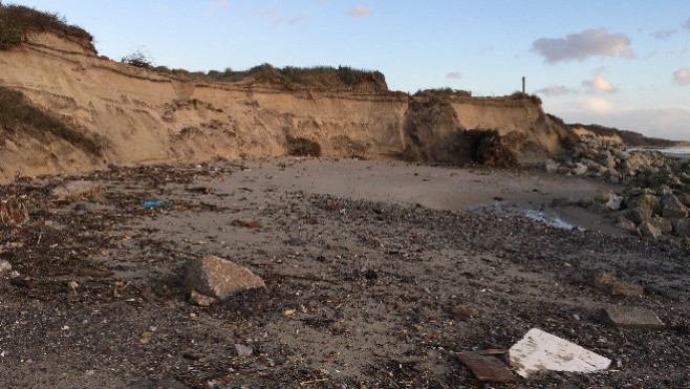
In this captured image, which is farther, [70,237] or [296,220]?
[296,220]

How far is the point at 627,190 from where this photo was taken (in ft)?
54.0

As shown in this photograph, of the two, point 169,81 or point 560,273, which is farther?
point 169,81

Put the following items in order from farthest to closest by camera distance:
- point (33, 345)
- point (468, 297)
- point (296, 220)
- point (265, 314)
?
point (296, 220), point (468, 297), point (265, 314), point (33, 345)

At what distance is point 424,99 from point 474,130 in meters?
2.55

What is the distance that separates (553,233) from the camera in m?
10.8

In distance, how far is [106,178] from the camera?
12594 mm

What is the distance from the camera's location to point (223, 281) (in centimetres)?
537

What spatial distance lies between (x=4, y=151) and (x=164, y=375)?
9807mm

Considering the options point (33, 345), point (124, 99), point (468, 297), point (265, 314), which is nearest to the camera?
point (33, 345)

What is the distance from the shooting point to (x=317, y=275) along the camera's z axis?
21.3 ft

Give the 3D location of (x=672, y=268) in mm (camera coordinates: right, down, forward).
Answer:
(4555, 1035, 8539)

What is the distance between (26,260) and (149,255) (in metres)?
1.19

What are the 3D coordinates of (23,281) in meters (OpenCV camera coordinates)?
(-2.86, 0.77, 5.46)

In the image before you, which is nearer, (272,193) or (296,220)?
(296,220)

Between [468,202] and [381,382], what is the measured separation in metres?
10.7

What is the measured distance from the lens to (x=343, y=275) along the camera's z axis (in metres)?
6.57

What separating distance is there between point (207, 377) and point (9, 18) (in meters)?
13.9

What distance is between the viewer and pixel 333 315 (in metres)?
5.31

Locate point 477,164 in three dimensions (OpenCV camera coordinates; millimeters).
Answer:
(4946, -1134, 22906)

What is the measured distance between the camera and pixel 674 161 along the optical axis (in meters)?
29.5

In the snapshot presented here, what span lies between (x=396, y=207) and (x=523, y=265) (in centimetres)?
444

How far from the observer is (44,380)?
3.79 m
